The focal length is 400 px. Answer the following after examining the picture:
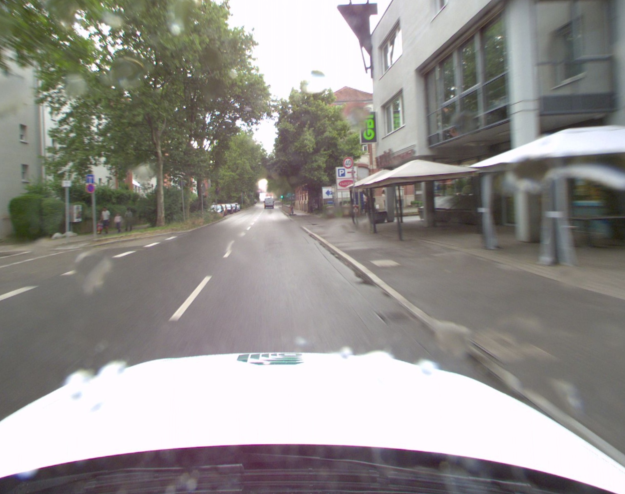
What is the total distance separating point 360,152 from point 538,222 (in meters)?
22.8

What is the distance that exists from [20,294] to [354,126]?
4277 cm

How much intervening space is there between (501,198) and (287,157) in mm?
24693

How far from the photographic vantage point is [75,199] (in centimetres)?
2509

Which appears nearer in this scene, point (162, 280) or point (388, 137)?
point (162, 280)

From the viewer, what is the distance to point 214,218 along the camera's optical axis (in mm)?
34472

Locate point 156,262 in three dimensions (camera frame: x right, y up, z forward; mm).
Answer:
(-4096, -405, 10047)

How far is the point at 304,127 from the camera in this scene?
41.2 metres

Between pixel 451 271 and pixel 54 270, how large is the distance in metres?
8.86

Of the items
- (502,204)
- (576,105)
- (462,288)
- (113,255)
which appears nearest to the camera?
(462,288)

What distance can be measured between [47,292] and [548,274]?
8825 millimetres

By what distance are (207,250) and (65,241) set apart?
36.1 ft

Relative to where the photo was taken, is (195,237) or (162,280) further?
(195,237)

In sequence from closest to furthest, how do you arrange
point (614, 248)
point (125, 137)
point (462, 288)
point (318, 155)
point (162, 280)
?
point (462, 288), point (162, 280), point (614, 248), point (125, 137), point (318, 155)

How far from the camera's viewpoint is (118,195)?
33258 mm

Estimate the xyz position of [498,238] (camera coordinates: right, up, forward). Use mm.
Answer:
(4668, 262, 10893)

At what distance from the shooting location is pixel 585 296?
622 centimetres

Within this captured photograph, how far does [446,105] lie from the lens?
603 inches

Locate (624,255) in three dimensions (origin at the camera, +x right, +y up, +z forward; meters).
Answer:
(6.08, -0.10, 8.78)

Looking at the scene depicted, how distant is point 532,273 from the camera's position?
7.71 metres

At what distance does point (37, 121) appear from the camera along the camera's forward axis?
1067 inches

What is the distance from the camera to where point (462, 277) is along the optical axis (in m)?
7.68
